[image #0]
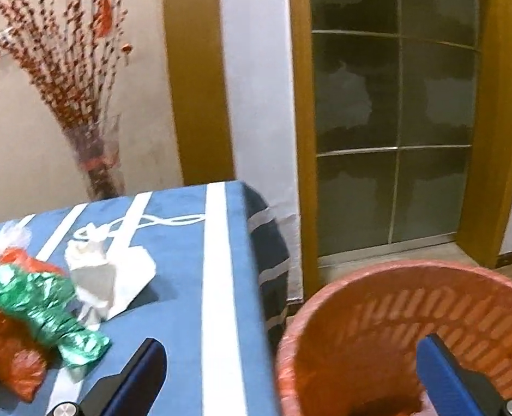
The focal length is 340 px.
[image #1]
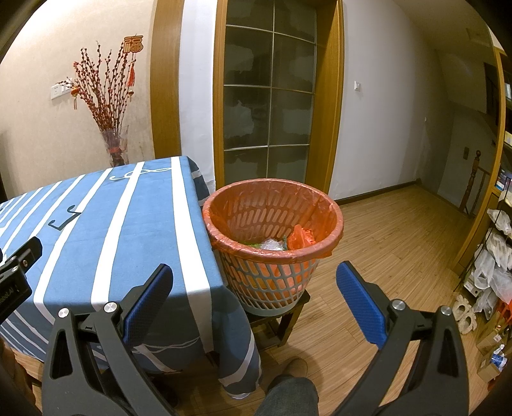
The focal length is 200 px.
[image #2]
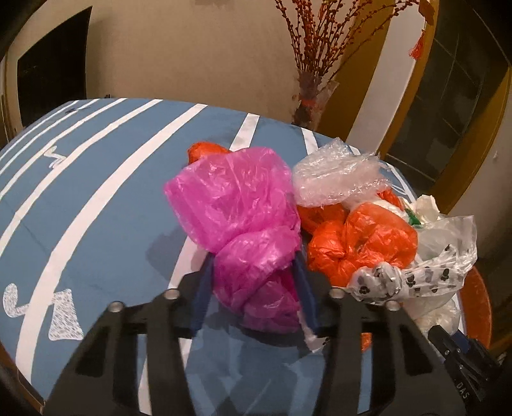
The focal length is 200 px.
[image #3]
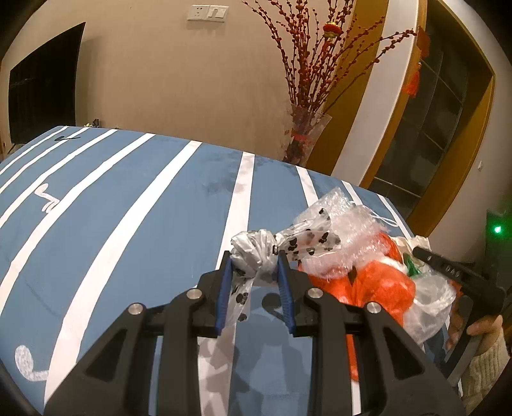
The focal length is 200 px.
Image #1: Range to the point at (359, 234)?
1543 millimeters
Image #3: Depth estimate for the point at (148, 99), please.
737 millimeters
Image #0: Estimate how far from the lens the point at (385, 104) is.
1327 millimeters
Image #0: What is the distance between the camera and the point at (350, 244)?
1590 millimeters
